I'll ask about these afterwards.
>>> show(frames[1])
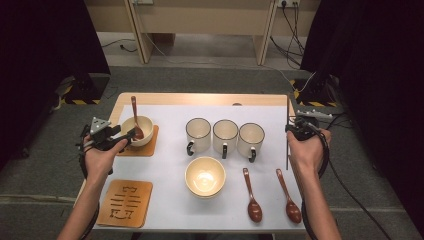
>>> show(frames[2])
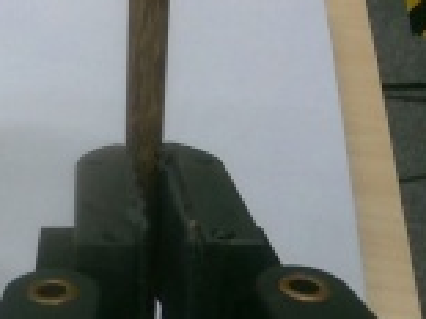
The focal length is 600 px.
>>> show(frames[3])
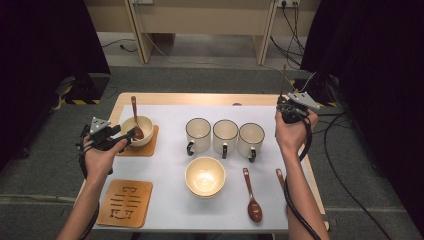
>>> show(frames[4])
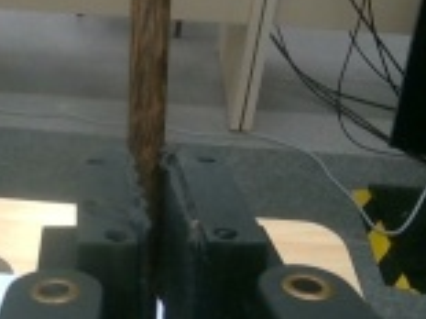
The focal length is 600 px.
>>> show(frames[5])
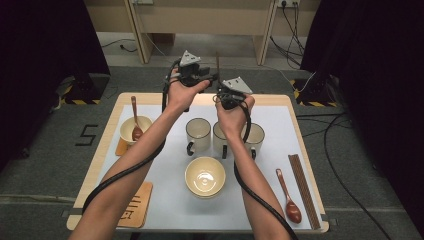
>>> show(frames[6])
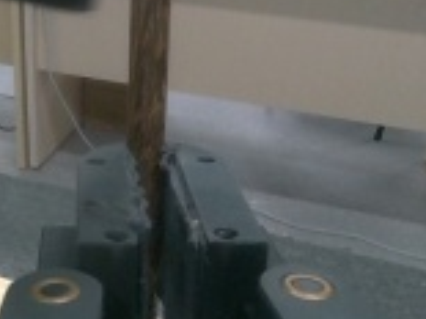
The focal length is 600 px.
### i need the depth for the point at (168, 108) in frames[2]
About 306 millimeters from the camera.

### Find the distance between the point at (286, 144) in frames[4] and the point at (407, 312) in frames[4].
approx 604 millimeters

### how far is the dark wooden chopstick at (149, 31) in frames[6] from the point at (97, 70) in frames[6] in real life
It comes to 1565 millimeters.

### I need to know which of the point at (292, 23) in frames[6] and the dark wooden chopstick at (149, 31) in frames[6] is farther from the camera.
The point at (292, 23) in frames[6] is farther.

